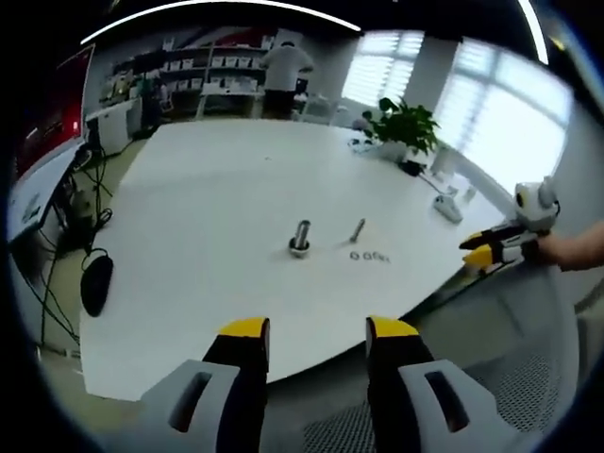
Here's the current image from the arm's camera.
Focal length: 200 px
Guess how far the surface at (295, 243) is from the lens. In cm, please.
33.9 cm.
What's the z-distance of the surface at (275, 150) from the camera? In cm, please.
67.9 cm.
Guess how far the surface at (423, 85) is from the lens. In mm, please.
1884 mm.
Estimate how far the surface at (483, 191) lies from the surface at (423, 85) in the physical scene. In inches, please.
63.4 in.
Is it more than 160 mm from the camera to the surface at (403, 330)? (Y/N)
N.
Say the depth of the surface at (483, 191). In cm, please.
162.8 cm.
